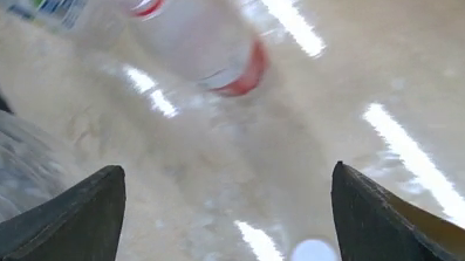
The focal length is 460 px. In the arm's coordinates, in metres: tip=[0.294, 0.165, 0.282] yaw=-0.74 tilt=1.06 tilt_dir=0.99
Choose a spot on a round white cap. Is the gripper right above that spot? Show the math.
Round white cap: at (313, 258)
Going straight down, the gripper lands at: (316, 186)
Error right in the image ≈ -0.005 m
Error up in the image ≈ -0.061 m
Image right, in the arm's axes = (cos(yaw), sin(yaw)) = (cos(-0.74), sin(-0.74)) = (0.738, -0.674)
Image up, in the arm's axes = (-sin(yaw), cos(yaw)) = (0.674, 0.738)
Move = error right × image right + error up × image up = -0.005 × (0.738, -0.674) + (-0.061) × (0.674, 0.738) = (-0.045, -0.042) m
Goal = tip + move = (0.294, 0.165) + (-0.045, -0.042) = (0.249, 0.123) m
Length of the move = √((-0.045)² + (-0.042)²) = 0.062 m
Lined up (within 0.02 m)? 0.062 ≥ 0.02, so no
